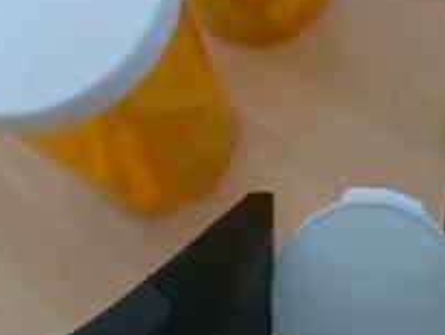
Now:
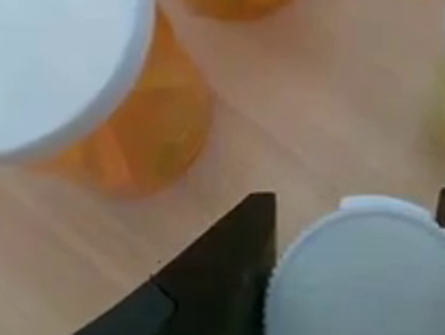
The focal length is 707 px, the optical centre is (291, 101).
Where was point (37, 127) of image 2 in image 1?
[71, 87]
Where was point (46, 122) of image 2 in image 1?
[79, 82]
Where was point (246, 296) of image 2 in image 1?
on the gripper
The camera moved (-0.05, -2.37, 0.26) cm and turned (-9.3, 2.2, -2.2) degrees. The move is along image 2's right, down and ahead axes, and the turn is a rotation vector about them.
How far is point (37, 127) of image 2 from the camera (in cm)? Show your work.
Match in image 1: (71, 87)
Lens distortion: small
Without the rotation = (71, 87) rotated by (9.3, -2.2, 2.2) degrees = (40, -39)
Disparity in y = -39 - 127 = -166 px
Pixels from centre = -39 - 101 = -140 px
Depth = (focal length × move down - pixels from centre × move ahead) / disparity = (707 × (-2.37) - (-140) × 0.26) / (-166) = (-1675.59 - (-36.4)) / (-166) = -1639.19 / (-166) = 9.9 cm
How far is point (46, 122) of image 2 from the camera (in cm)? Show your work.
Match in image 1: (79, 82)
Lens distortion: small
Without the rotation = (79, 82) rotated by (9.3, -2.2, 2.2) degrees = (48, -44)
Disparity in y = -44 - 122 = -166 px
Pixels from centre = -44 - 101 = -145 px
Depth = (focal length × move down - pixels from centre × move ahead) / disparity = (707 × (-2.37) - (-145) × 0.26) / (-166) = (-1675.59 - (-37.7)) / (-166) = -1637.89 / (-166) = 9.9 cm
